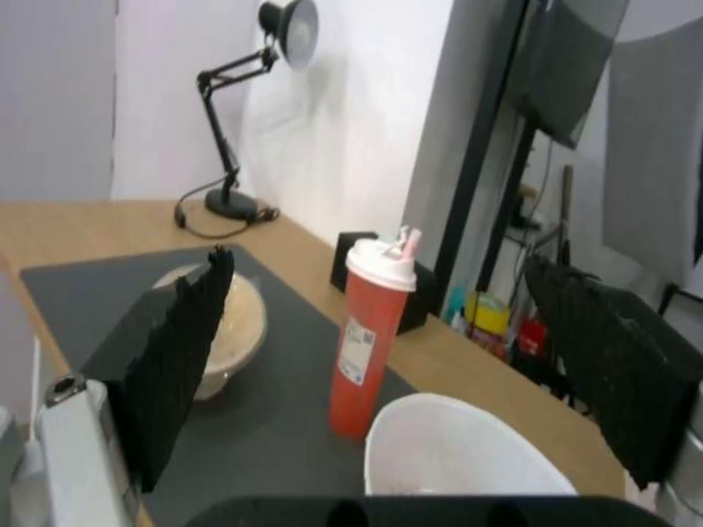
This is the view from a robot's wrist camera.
Operator: how far apart the white bowl at <458, 456> and the red cup at <369, 334>
I need it in millimeters. A rough figure will do.
Robot: 153
Operator: farther from camera: the spot at pixel <591, 25> than the red cup at <369, 334>? Reply YES or NO.
Robot: YES
Operator: what depth is the spot at pixel <455, 446> at
I need it in millimeters. A rough figure will do.
Robot: 421
Operator: whats closer to the camera the spot at pixel <580, 257> or the white bowl at <458, 456>
Robot: white bowl at <458, 456>
Operator: For this image, determine the depth of the spot at pixel <373, 402>. I need it in millimeters. A rough figure will do.
Robot: 467
Operator: how far is the spot at pixel <373, 402> from the spot at pixel <580, 257> in real life
I need it in millimeters. A rough figure will do.
Robot: 2787
Operator: What's the depth of the spot at pixel <97, 113> in this frame? I need it in millimeters. A rough figure will do.
Robot: 1106
Operator: At what distance from the camera does the spot at pixel <235, 440> appear? I need it in millimeters. A rough figure will do.
Robot: 414
